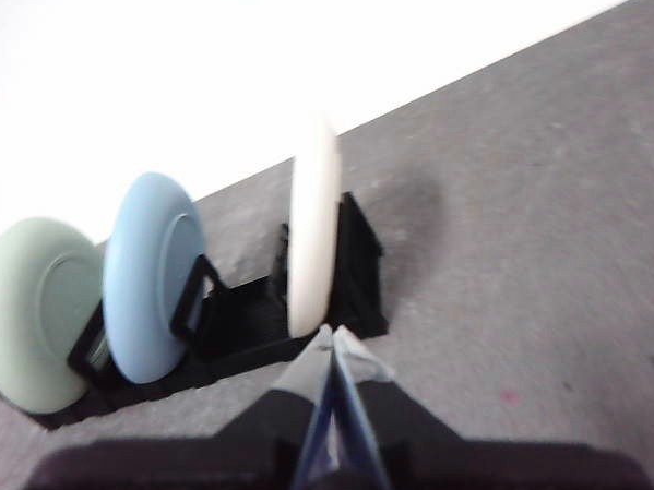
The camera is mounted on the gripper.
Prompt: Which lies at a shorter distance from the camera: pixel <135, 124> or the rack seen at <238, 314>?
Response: The rack seen at <238, 314>.

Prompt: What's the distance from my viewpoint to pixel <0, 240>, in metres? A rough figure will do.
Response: Approx. 0.45 metres.

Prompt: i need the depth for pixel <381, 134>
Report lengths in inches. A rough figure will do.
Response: Approx. 28 inches.

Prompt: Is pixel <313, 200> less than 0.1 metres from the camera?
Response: No.

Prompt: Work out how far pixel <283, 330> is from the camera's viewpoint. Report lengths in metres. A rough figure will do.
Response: Approx. 0.44 metres.

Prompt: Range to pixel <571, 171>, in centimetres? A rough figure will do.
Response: Approx. 45 centimetres.

